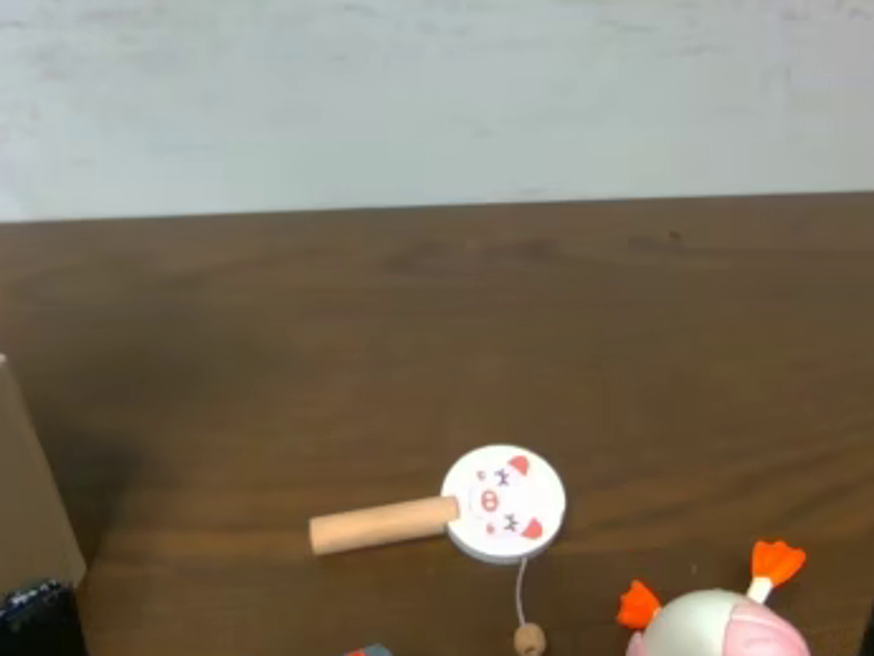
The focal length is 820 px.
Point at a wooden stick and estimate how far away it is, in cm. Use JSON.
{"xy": [406, 520], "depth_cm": 32.5}
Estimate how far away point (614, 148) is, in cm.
60.1
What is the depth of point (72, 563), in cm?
31.0
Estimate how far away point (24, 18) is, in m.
0.527
